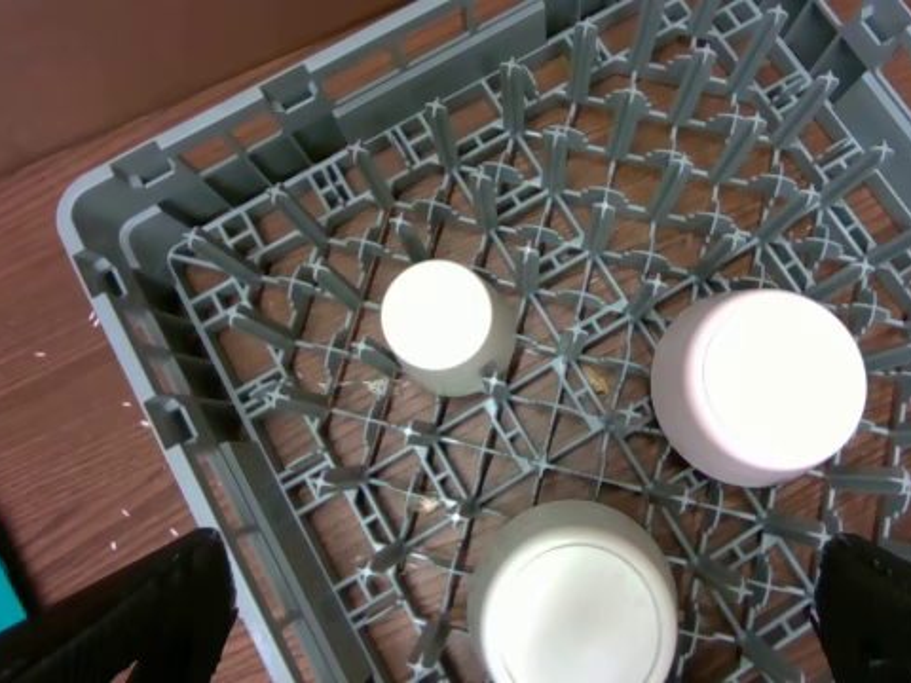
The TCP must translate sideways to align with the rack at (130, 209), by 24.2cm to the left.
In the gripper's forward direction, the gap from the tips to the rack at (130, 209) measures 29.9cm.
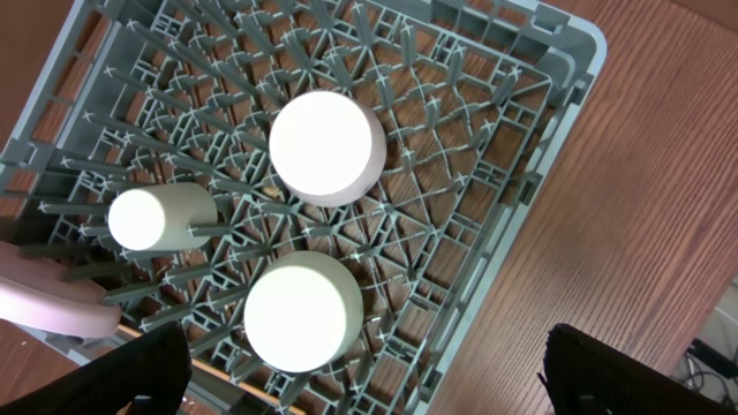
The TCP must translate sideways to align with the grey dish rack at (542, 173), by 14.9cm to the right.
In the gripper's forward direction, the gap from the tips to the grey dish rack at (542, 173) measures 22.9cm.
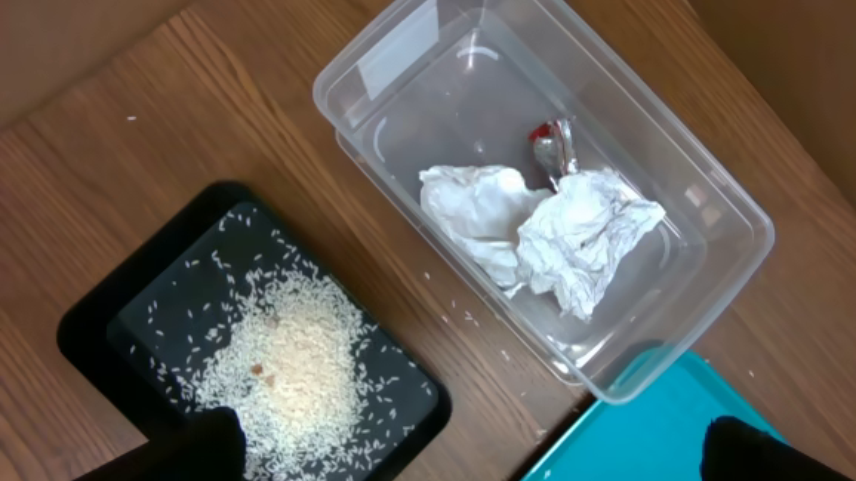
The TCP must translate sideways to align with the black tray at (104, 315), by 31.0cm to the left.
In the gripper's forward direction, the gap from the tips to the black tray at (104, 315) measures 26.7cm.
